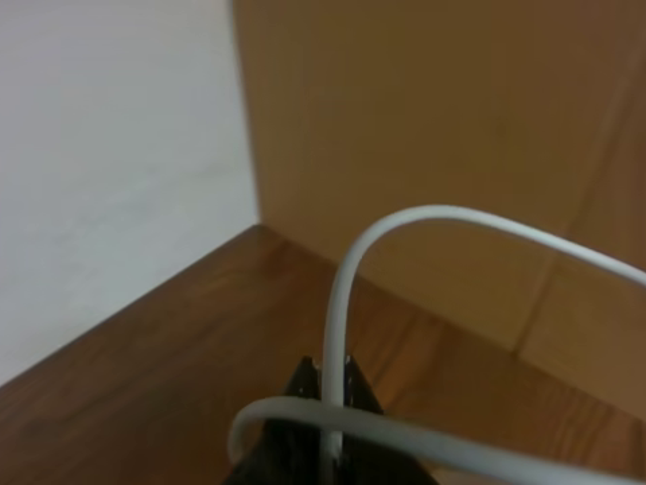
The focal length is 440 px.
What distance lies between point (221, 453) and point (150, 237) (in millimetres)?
271

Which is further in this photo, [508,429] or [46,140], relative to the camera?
[508,429]

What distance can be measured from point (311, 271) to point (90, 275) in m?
0.280

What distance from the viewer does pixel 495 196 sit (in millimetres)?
411

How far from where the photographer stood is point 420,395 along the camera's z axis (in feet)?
1.520

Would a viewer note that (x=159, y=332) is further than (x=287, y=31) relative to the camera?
Yes

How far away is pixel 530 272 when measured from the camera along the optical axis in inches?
17.01

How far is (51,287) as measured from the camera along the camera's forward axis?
0.462 meters

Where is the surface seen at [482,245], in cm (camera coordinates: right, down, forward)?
(16.4, 0.3, 45.1)

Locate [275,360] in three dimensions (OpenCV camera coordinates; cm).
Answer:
(-5.5, 13.5, 50.0)

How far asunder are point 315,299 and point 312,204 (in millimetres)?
127

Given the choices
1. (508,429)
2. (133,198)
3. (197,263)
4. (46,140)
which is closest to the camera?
(46,140)

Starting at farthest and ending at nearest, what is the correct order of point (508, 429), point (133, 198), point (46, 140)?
point (133, 198) → point (508, 429) → point (46, 140)

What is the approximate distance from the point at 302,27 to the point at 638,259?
0.381m

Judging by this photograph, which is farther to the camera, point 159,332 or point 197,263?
point 197,263

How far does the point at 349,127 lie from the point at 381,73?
75 mm

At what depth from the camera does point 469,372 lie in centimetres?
48.7

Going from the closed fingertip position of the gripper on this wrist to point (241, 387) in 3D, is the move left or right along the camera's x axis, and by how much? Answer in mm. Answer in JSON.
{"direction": "left", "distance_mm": 86}

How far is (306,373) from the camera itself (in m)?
0.084

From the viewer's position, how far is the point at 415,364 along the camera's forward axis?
0.495 m

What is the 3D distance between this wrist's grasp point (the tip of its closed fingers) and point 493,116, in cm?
34.8

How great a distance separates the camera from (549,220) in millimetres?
391

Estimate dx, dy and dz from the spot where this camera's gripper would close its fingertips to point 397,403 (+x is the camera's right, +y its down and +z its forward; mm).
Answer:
(80, 133, 361)

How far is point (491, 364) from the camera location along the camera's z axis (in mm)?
495

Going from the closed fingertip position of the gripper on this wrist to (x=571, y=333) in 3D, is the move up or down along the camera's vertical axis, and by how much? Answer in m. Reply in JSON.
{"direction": "down", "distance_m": 0.056}

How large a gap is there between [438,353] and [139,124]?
42.3cm

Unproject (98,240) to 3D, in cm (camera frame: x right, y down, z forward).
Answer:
(-25.3, -0.2, 48.7)
